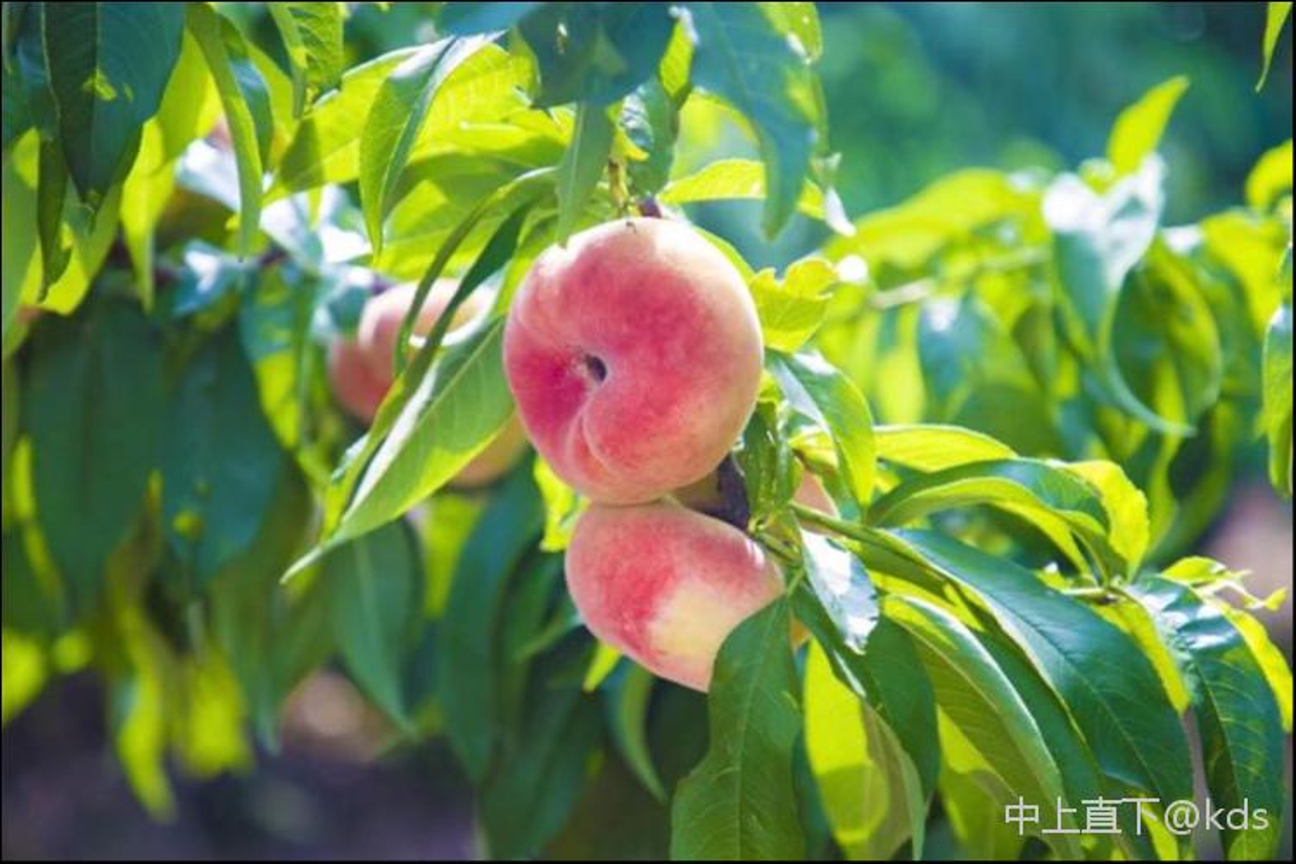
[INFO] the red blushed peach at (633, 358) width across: 6.6 cm.
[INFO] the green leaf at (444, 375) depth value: 78.8 cm.
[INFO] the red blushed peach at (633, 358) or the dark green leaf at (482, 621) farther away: The dark green leaf.
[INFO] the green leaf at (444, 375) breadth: 3.2 cm.
